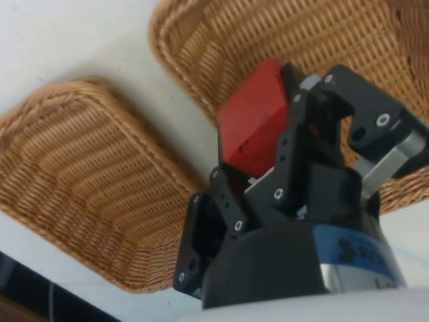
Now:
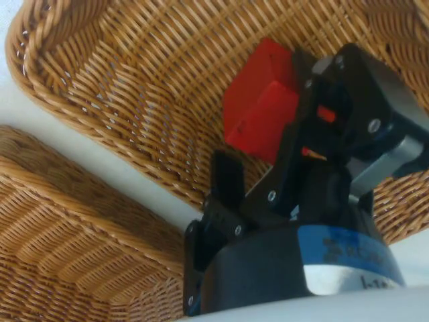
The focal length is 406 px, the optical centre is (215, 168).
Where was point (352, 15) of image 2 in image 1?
[387, 31]
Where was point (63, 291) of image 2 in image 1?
[102, 227]
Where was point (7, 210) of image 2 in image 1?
[79, 148]
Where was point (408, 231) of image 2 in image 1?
[400, 205]
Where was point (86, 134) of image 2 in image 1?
[184, 89]
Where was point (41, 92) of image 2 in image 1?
[165, 51]
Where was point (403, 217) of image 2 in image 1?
[397, 193]
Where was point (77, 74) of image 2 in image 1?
[185, 43]
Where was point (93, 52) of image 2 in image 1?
[195, 30]
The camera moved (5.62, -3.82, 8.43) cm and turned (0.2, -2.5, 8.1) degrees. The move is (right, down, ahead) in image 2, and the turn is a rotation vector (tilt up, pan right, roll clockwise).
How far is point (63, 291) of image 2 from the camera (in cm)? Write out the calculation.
Same point in image 1: (102, 227)
Lens distortion: small
Without the rotation = (102, 227) rotated by (-0.2, 2.5, -8.1) degrees = (130, 242)
Shift in x = 130 - 63 = 67 px
Pixels from centre = 130 - 215 = -85 px
Depth = (focal length · move right - pixels from centre · move ahead) / shift = (406 · 5.62 - (-85) · 8.43) / 67 = (2281.72 - (-716.55)) / 67 = 2998.27 / 67 = 44.8 cm
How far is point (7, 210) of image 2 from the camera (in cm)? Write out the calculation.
Same point in image 1: (79, 148)
Lens distortion: small
Without the rotation = (79, 148) rotated by (-0.2, 2.5, -8.1) degrees = (97, 168)
Shift in x = 97 - 7 = 90 px
Pixels from centre = 97 - 215 = -118 px
Depth = (focal length · move right - pixels from centre · move ahead) / shift = (406 · 5.62 - (-118) · 8.43) / 90 = (2281.72 - (-994.74)) / 90 = 3276.46 / 90 = 36.4 cm
